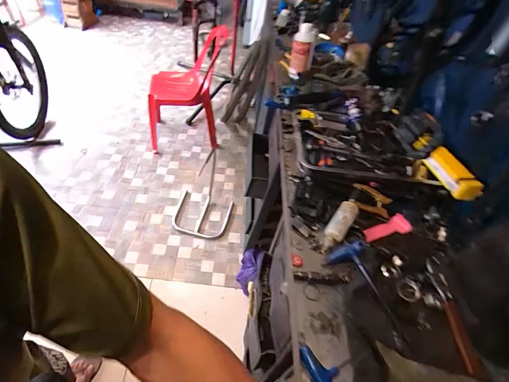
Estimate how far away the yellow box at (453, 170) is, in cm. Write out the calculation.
Edges: (430, 152), (476, 197)
True size: about 14.9 cm
Size in pixels = sqrt((476 - 430)^2 + (197 - 152)^2) = 64 px
Focal length: about 290 px
Distance from the camera = focal length * true size / size in pixels = 290 * 14.9 / 64 = 67.5 cm
